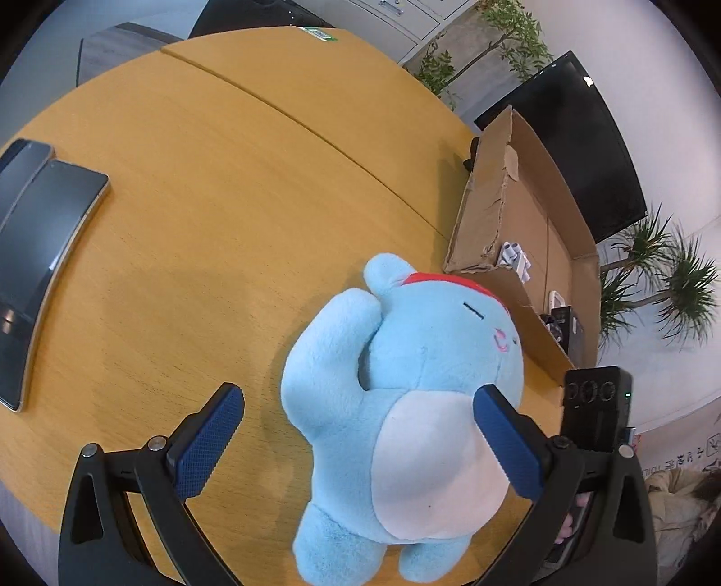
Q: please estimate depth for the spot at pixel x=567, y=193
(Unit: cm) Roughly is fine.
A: The spot at pixel x=567, y=193 sits about 41 cm away.
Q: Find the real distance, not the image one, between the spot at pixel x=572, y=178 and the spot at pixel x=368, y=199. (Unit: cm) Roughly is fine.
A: Roughly 155 cm in a straight line.
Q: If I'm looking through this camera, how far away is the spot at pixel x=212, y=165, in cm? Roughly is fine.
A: It's 17 cm away.
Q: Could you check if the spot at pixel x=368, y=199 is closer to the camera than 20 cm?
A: No.
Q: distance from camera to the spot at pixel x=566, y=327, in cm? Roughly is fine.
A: The spot at pixel x=566, y=327 sits about 35 cm away.
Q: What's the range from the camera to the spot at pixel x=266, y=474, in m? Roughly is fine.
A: I'd estimate 0.13 m.
